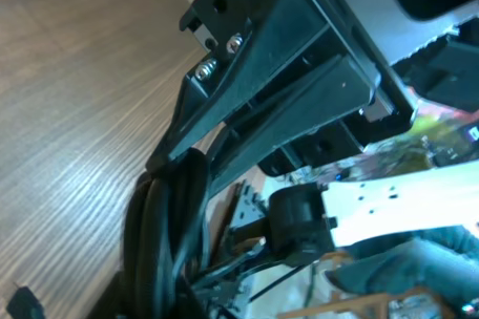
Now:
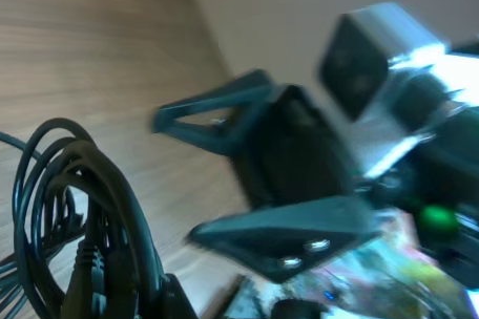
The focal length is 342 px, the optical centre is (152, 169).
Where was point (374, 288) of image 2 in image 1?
[377, 155]
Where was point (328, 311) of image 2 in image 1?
[327, 188]
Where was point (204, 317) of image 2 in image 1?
[209, 235]
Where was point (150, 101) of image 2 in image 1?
[83, 36]
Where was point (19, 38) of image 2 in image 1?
out of view
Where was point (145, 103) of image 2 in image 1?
[78, 40]
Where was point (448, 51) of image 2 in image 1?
out of view
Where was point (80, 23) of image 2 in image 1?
out of view
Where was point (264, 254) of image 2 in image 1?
moved
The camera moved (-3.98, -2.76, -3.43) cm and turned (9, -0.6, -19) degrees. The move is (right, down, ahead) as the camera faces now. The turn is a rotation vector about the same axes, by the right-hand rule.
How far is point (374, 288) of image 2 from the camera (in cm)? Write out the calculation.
Match in image 1: (377, 155)
Lens distortion: small
Without the rotation = (377, 155) rotated by (-9, 0.6, 19) degrees = (370, 285)
Disparity in x = 370 - 374 = -4 px, too small to triangulate
Depth by eye ≈ 214.0 cm
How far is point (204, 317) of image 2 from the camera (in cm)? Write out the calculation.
Match in image 1: (209, 235)
Lens distortion: small
Without the rotation = (209, 235) rotated by (-9, 0.6, 19) degrees = (180, 309)
Disparity in x = 180 - 204 = -24 px
Pixels from centre = 180 - 152 = 28 px
Depth = (focal length · move right - pixels from centre · move ahead) / disparity = (342 · (-3.98) - 28 · (-3.43)) / (-24) = (-1361.16 - (-96.04)) / (-24) = -1265.12 / (-24) = 52.7 cm
